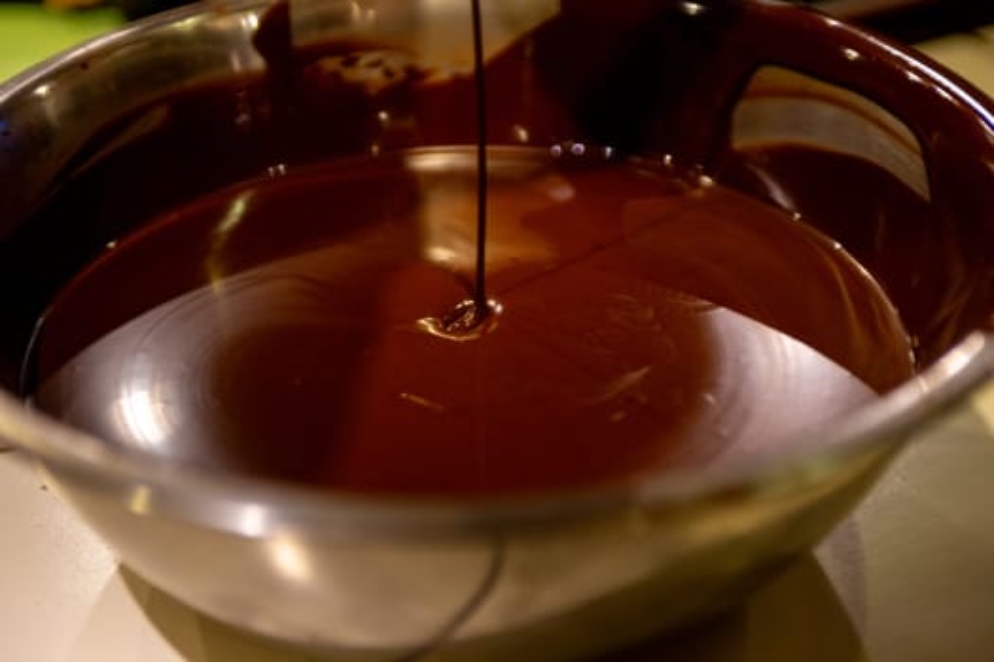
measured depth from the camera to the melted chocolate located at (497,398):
17 inches.
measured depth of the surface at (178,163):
20 inches.
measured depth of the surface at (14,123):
18 inches.
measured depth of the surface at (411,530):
12 inches.
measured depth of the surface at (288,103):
20 inches.
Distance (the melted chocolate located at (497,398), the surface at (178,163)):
6 inches.
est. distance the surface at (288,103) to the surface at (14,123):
4 inches.
